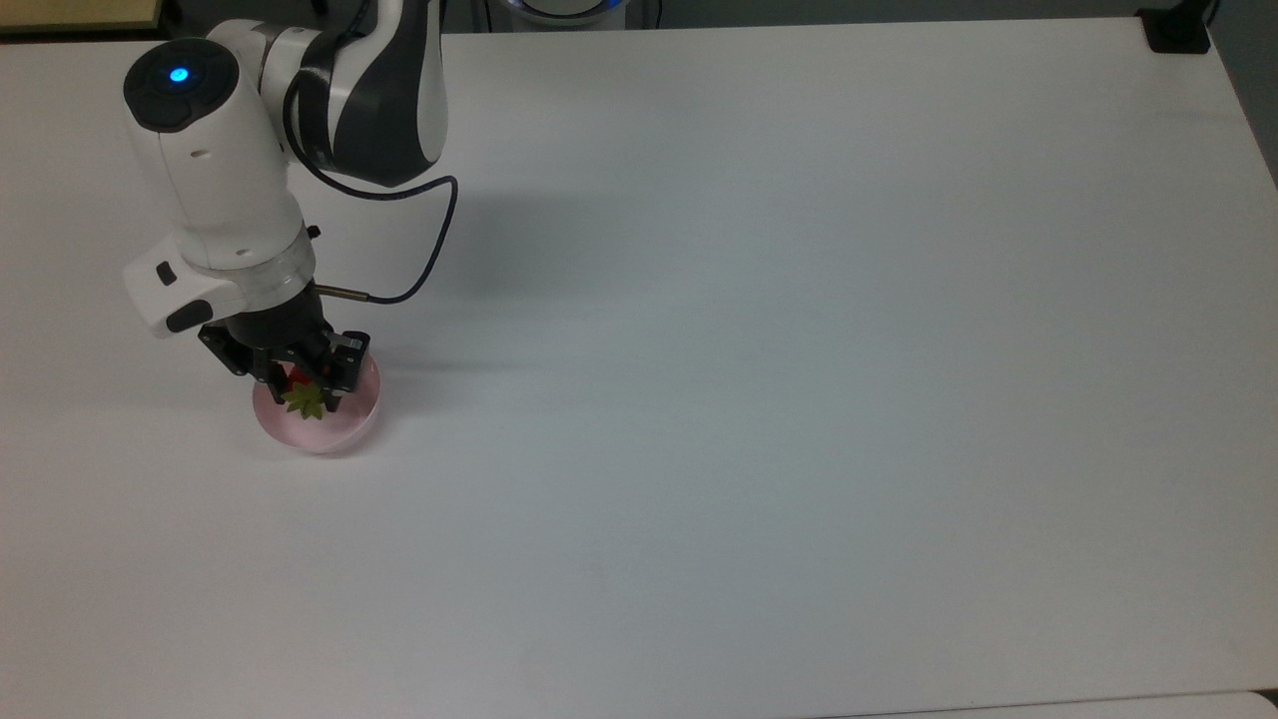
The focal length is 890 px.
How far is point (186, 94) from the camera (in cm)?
52.7
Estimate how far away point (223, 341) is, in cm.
74.7
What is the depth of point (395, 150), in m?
0.61
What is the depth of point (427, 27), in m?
0.62
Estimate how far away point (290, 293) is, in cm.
65.6
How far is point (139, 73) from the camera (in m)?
0.53
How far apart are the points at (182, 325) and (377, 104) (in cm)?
20.9
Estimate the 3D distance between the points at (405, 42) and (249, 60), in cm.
10.1
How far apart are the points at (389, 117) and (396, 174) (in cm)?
4.6
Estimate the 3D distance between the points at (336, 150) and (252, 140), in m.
0.07
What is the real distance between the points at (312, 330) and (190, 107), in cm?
22.6
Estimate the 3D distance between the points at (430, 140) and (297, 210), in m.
0.11
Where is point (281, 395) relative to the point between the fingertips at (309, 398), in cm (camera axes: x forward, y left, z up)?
-1.2, 2.1, 0.3
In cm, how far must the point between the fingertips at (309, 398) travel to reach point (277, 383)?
3.5
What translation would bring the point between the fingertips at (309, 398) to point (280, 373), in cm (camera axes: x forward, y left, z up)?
-2.3, 1.8, 2.4
